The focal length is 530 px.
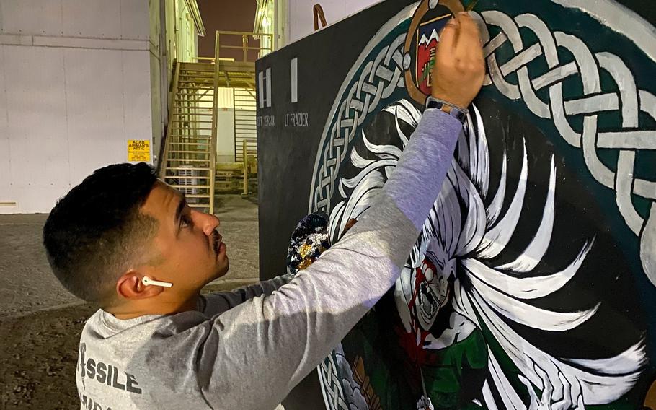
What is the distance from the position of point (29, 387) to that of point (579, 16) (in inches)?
143

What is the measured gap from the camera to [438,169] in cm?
108

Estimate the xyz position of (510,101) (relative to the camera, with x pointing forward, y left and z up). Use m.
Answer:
(0.98, -0.34, 0.19)

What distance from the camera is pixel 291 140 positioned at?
224cm

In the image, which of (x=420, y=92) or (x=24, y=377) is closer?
(x=420, y=92)

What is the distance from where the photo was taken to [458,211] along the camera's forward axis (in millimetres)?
1163

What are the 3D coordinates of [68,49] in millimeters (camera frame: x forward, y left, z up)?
(9469, 4686, 2801)

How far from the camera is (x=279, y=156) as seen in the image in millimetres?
2404

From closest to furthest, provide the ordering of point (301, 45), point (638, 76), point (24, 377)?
point (638, 76)
point (301, 45)
point (24, 377)

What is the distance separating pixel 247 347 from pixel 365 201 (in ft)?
2.31

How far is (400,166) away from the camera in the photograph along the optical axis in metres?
1.10

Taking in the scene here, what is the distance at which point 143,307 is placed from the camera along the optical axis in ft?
3.69

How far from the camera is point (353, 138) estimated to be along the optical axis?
168 centimetres

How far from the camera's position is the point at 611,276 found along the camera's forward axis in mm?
807

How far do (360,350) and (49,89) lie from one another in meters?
9.69

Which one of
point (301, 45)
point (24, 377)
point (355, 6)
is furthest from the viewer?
point (355, 6)

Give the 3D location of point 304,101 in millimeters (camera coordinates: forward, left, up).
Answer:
(2076, 93, 409)

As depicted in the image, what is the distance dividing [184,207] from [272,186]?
1.34 m

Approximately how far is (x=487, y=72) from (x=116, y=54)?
9859mm

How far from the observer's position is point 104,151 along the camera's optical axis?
32.2ft

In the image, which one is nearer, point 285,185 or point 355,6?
point 285,185

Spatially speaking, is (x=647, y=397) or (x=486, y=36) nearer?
(x=647, y=397)

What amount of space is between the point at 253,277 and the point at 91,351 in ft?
14.1
